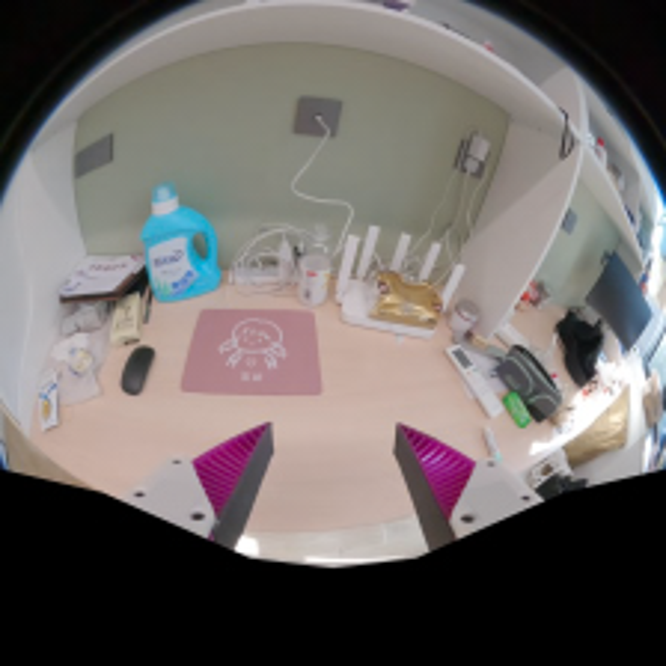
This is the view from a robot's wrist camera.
The z-distance from the camera to the blue detergent bottle at <182, 248> is 45.7 cm.
Out of point <286, 286> and the pink mouse mat at <251, 352>, closest to the camera is the pink mouse mat at <251, 352>.
Going straight from the blue detergent bottle at <182, 248> to the pink mouse mat at <251, 352> covers 26.6 cm.
Comparing point <236, 536> and point <382, 405>, the more distant object is point <382, 405>.
Point <310, 263> sits 51.8 cm from the camera.
Point <492, 423> has a depth from the camera of 45.8 cm.
